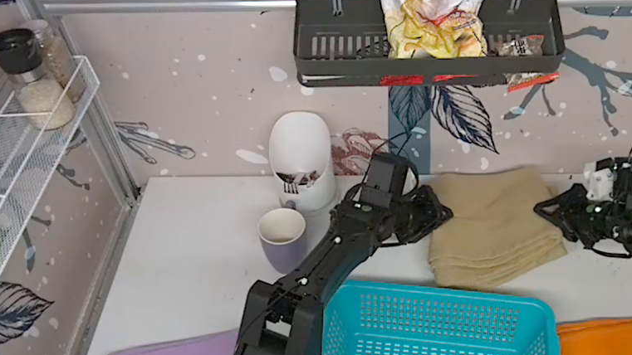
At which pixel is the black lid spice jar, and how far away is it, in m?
(19, 52), 0.798 m
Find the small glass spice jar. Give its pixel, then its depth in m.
(59, 60), 0.870 m
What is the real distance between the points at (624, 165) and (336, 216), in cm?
42.3
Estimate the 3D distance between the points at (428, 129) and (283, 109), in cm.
28.8
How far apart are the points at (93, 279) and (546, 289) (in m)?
0.85
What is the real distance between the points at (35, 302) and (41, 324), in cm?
3.9
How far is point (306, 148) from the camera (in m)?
1.14
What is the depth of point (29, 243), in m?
0.96
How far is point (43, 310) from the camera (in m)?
1.00
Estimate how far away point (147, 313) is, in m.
1.06
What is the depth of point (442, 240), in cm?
104.2
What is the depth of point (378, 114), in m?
1.17
